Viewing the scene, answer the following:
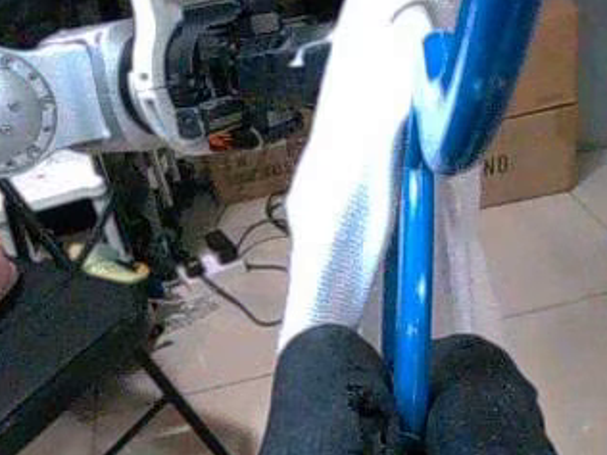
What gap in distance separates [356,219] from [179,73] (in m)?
0.26

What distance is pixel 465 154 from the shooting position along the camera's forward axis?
0.296 feet

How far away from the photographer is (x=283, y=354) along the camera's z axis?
0.10 m

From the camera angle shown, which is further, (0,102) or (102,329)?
(102,329)

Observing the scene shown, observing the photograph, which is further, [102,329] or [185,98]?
[102,329]

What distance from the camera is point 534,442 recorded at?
7.1 cm

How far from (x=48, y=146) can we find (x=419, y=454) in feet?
1.11

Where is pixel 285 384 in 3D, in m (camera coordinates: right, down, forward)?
(-0.002, 0.018, 0.085)

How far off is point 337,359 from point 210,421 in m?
1.28

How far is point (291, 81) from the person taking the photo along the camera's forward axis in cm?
33.4

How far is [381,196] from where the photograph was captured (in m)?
0.11

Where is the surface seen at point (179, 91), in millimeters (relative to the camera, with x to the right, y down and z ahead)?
(-56, -60, 355)

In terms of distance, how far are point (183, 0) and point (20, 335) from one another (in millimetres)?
726

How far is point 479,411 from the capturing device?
0.07 metres

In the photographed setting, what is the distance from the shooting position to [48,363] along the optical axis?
0.92 m

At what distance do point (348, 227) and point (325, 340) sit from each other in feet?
0.08

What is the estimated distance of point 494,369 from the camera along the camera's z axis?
85 millimetres

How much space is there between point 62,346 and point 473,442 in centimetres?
93.4

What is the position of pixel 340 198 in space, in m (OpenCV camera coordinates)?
(0.005, -0.004, 0.114)

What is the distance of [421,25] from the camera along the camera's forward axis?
0.445 feet
